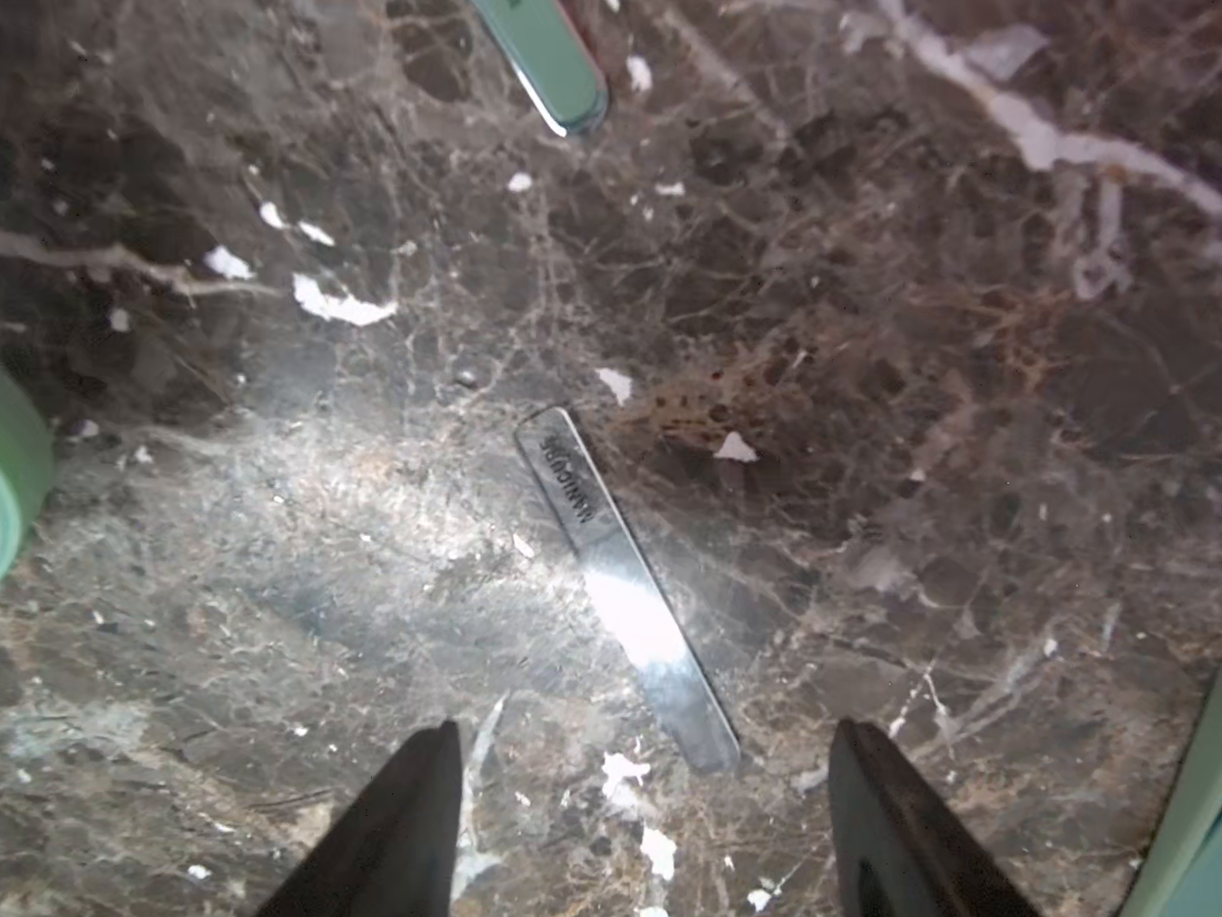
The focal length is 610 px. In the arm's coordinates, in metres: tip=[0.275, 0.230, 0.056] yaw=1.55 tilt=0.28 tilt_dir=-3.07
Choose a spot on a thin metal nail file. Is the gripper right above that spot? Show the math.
Thin metal nail file: at (626, 588)
Where the gripper would land: (645, 614)
Error right in the image: about -0.004 m
Error up in the image: about 0.006 m
Image right, in the arm's axes = (cos(yaw), sin(yaw)) = (cos(1.55), sin(1.55)) = (0.021, 1.000)
Image up, in the arm's axes = (-sin(yaw), cos(yaw)) = (-1.000, 0.021)
Move = error right * image right + error up * image up = -0.004 * (0.021, 1.000) + 0.006 * (-1.000, 0.021) = (-0.006, -0.004) m
Target = tip + move = (0.275, 0.230) + (-0.006, -0.004) = (0.269, 0.226) m
Distance to move = sqrt((-0.006)^2 + (-0.004)^2) = 0.007 m
Lined up (within 0.02 m)? 0.007 < 0.02, so yes
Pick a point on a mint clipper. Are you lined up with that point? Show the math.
Mint clipper: at (522, 5)
Where the gripper would land: (645, 614)
Error right in the image: about -0.021 m
Error up in the image: about 0.113 m
Image right, in the arm's axes = (cos(yaw), sin(yaw)) = (cos(1.55), sin(1.55)) = (0.021, 1.000)
Image up, in the arm's axes = (-sin(yaw), cos(yaw)) = (-1.000, 0.021)
Move = error right * image right + error up * image up = -0.021 * (0.021, 1.000) + 0.113 * (-1.000, 0.021) = (-0.113, -0.019) m
Target = tip + move = (0.275, 0.230) + (-0.113, -0.019) = (0.162, 0.211) m
Distance to move = sqrt((-0.113)^2 + (-0.019)^2) = 0.115 m
Lined up (within 0.02 m)? 0.115 >= 0.02, so no
